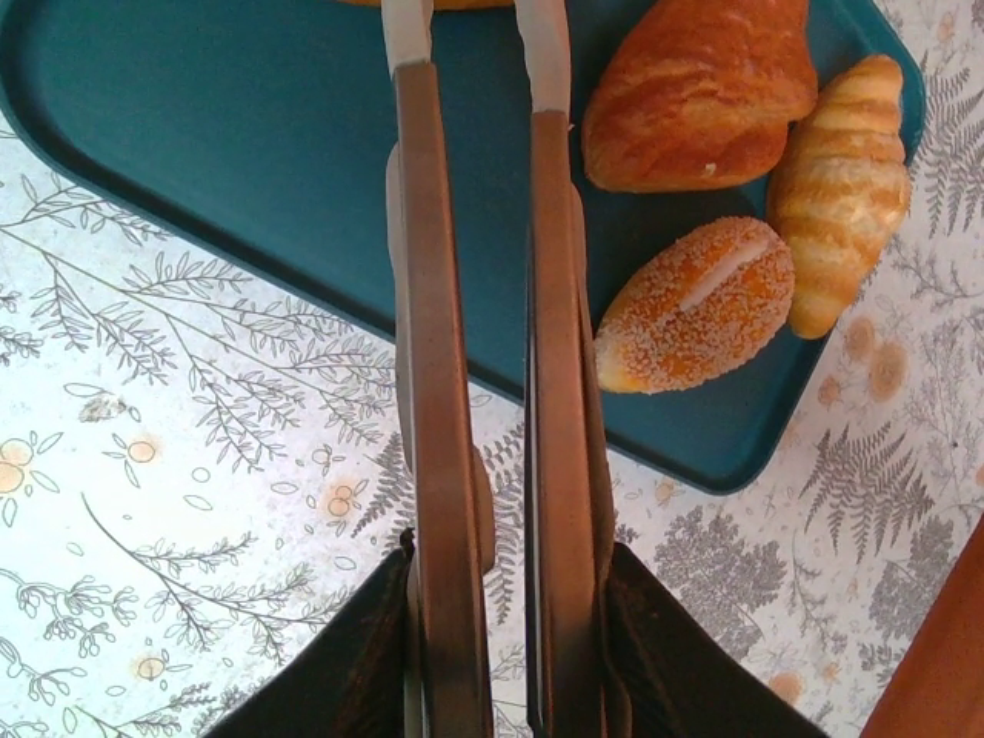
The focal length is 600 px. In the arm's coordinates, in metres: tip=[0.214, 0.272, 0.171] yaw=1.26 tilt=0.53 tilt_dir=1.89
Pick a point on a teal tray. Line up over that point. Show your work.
Teal tray: at (231, 154)
Going straight down, the gripper lands at: (506, 574)
Offset right in the image ~ -0.030 m
Offset up in the image ~ 0.091 m
Image right, in the arm's axes = (cos(yaw), sin(yaw)) = (cos(1.26), sin(1.26)) = (0.306, 0.952)
Image up, in the arm's axes = (-sin(yaw), cos(yaw)) = (-0.952, 0.306)
Move = offset right * image right + offset up * image up = -0.030 * (0.306, 0.952) + 0.091 * (-0.952, 0.306) = (-0.096, -0.001) m
New position = tip + move = (0.214, 0.272) + (-0.096, -0.001) = (0.118, 0.271) m
Length of the move = sqrt((-0.096)**2 + (-0.001)**2) = 0.096 m
Lined up before moving (within 0.02 m)? 0.096 >= 0.02, so no
